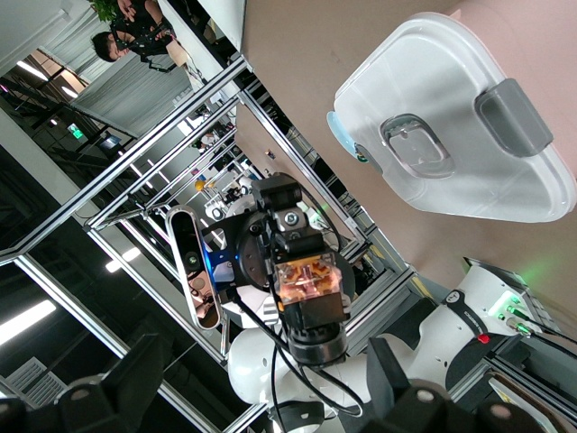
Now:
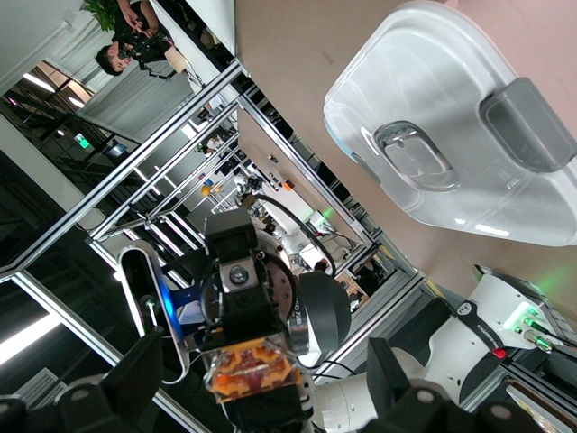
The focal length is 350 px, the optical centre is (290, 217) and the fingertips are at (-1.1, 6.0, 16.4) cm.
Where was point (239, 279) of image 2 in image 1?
[292, 221]
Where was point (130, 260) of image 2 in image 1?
[177, 220]
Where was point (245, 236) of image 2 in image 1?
[293, 192]
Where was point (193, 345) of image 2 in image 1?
[225, 299]
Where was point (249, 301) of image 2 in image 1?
[300, 236]
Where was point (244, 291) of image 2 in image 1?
[296, 230]
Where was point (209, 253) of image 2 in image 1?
[264, 204]
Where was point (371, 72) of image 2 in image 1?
[384, 70]
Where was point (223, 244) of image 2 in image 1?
[276, 197]
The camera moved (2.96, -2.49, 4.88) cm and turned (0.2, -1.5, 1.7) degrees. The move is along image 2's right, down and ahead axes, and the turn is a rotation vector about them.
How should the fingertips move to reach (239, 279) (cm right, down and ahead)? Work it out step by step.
In image 1: (292, 221)
Lens distortion: small
With the camera's turn undone = (292, 221) rotated by (-0.2, 1.5, -1.7) degrees = (301, 222)
Parallax in x = 301 - 239 = 62 px
Pixels from centre = 301 - 290 = 11 px
Depth = (focal length × move right - pixels from centre × move ahead) / parallax = (350 × 2.96 - 11 × 4.88) / 62 = (1036 - 53.68) / 62 = 982.32 / 62 = 15.8 cm
Right of the camera = (x - centre x) × depth / focal length = (239 - 290) × 15.8 / 350 = -2.3 cm
Down from the camera = (y - centre y) × depth / focal length = (279 - 217) × 15.8 / 350 = 2.8 cm
Offset = (right, down, depth) - fingertips = (-2.3, 2.8, 15.8) - (-1.1, 6.0, 16.4) = (-1.2, -3.2, -0.6) cm
Is that point where the fingertips would close? no
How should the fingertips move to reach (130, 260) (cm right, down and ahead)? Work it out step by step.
In image 1: (177, 220)
Lens distortion: small
With the camera's turn undone = (177, 220) rotated by (-0.2, 1.5, -1.7) degrees = (187, 224)
Parallax in x = 187 - 130 = 57 px
Pixels from centre = 187 - 290 = -103 px
Depth = (focal length × move right - pixels from centre × move ahead) / parallax = (350 × 2.96 - (-103) × 4.88) / 57 = (1036 - (-502.64)) / 57 = 1538.64 / 57 = 27.0 cm
Right of the camera ≈ -12.5 cm
Down from the camera ≈ 3.3 cm
Offset = (right, down, depth) - fingertips = (-12.5, 3.3, 27.0) - (-1.1, 6.0, 16.4) = (-11.4, -2.7, 10.6) cm
Is that point where the fingertips would close? no
